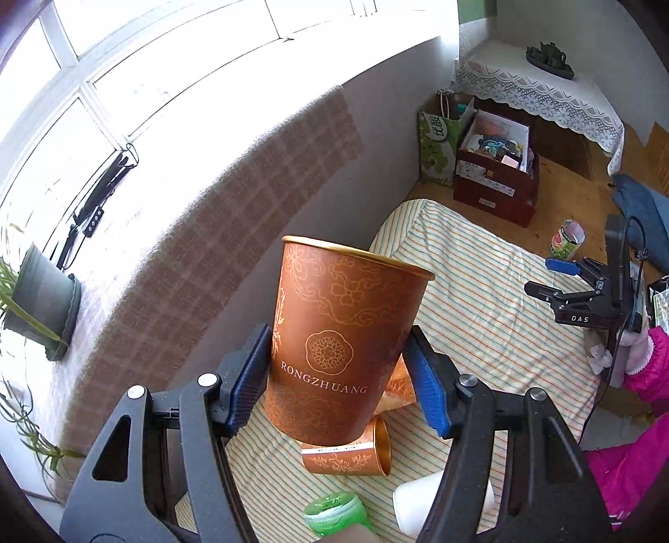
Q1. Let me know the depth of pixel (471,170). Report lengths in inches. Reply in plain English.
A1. The camera is separated from pixel (471,170) by 22.0 inches.

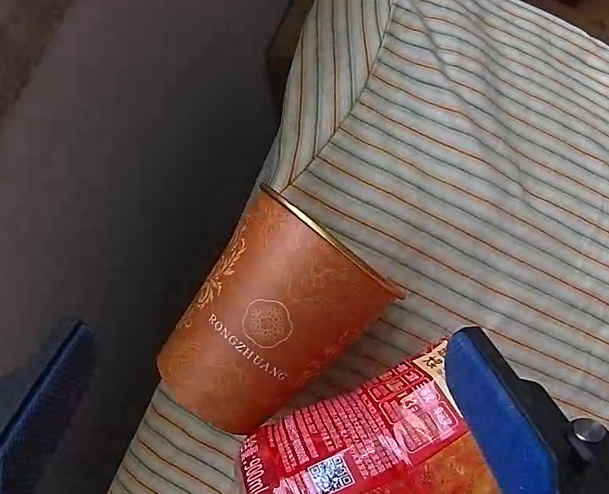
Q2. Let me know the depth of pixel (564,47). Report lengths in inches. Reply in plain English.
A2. The camera is separated from pixel (564,47) by 9.4 inches.

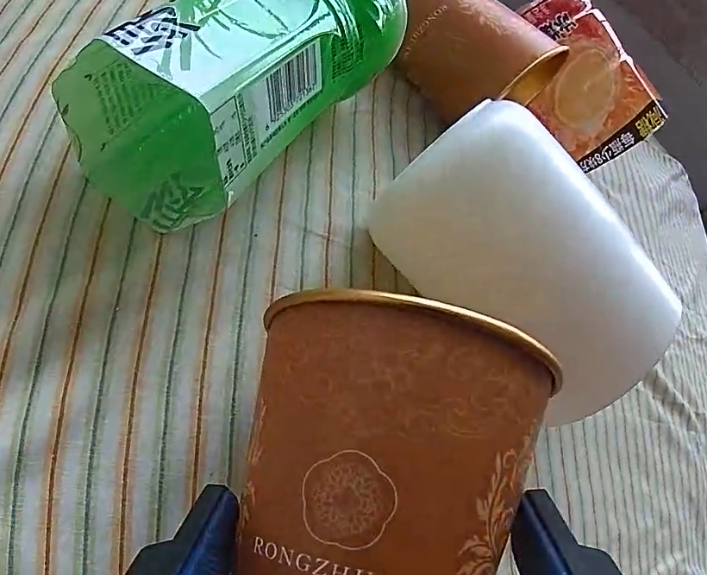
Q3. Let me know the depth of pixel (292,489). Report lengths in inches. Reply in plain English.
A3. The camera is separated from pixel (292,489) by 3.5 inches.

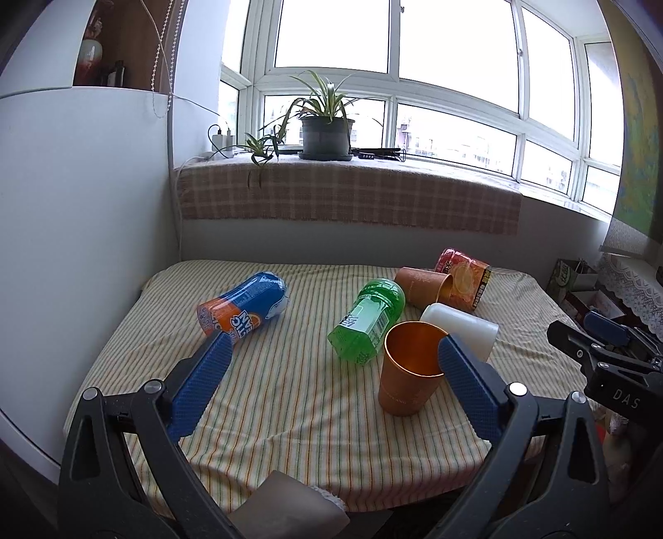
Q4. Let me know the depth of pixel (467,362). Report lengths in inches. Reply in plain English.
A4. The camera is separated from pixel (467,362) by 3.1 inches.

